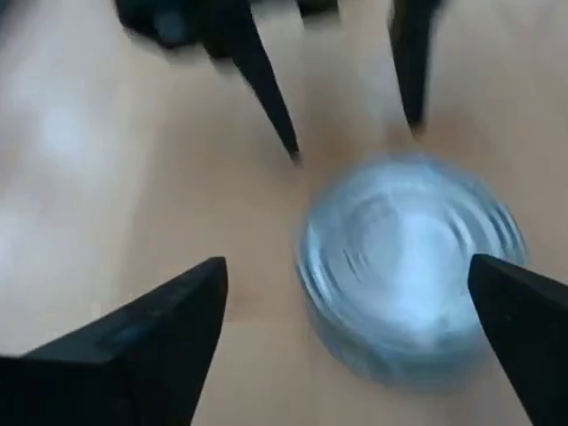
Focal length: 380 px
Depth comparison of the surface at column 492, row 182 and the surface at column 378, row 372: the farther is the surface at column 492, row 182.
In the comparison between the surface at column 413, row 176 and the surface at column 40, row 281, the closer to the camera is the surface at column 413, row 176.
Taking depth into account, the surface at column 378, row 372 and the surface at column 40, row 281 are 17.2 centimetres apart.
